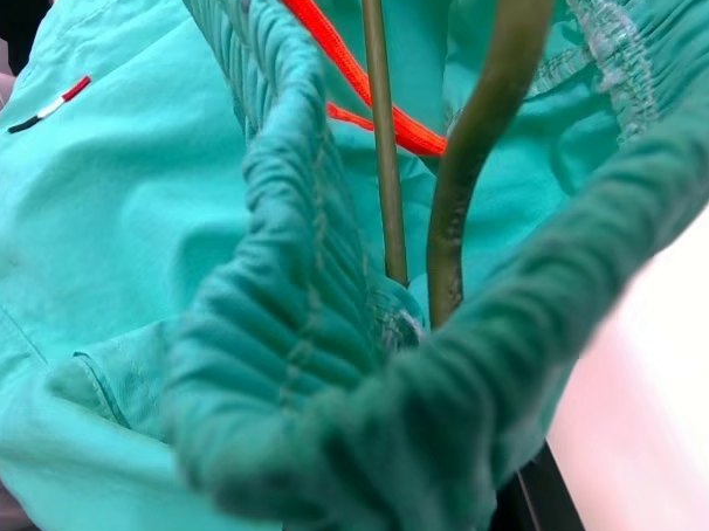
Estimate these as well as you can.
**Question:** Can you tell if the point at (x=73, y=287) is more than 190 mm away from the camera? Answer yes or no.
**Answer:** no

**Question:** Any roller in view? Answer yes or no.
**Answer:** no

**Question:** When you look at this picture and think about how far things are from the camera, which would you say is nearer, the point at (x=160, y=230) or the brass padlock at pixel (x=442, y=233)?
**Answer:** no brass padlock in this image

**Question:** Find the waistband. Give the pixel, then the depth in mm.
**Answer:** (x=330, y=429), 54 mm

